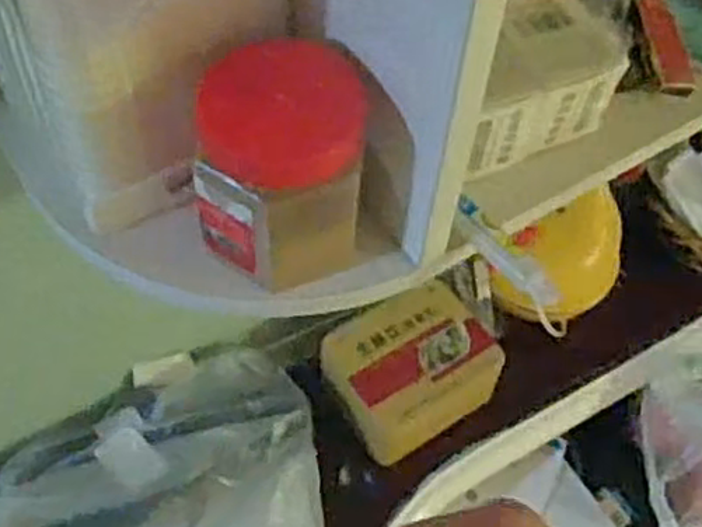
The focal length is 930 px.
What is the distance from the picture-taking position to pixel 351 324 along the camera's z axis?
0.880 m

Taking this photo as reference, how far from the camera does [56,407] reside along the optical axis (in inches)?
37.15

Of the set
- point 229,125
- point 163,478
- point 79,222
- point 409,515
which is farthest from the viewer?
point 409,515

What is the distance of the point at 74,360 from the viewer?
95.0 cm

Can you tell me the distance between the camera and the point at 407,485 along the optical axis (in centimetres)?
88.9

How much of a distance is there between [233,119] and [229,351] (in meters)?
0.528

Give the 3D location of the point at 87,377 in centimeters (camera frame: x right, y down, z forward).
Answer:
(-27.4, 11.9, 96.1)

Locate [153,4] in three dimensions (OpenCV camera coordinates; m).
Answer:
(-0.083, -0.109, 0.391)

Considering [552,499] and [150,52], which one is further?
[552,499]

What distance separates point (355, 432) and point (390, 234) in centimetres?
45.0

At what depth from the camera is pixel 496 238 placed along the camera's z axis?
45.2cm

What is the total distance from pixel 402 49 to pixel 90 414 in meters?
0.563

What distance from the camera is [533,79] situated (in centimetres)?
45.5

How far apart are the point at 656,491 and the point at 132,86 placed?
0.736 meters

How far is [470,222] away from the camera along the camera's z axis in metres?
0.456

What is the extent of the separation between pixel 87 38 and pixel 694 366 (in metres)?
0.766

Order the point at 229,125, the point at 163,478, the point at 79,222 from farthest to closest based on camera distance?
the point at 163,478 → the point at 79,222 → the point at 229,125

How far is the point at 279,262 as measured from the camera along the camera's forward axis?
0.429 meters

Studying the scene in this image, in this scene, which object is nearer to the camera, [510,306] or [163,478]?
[163,478]

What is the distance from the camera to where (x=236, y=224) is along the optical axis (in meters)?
0.416

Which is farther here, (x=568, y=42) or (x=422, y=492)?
(x=422, y=492)

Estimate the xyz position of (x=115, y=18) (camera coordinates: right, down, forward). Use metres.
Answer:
(-0.097, -0.101, 0.383)

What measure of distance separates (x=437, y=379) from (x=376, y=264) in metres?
0.436
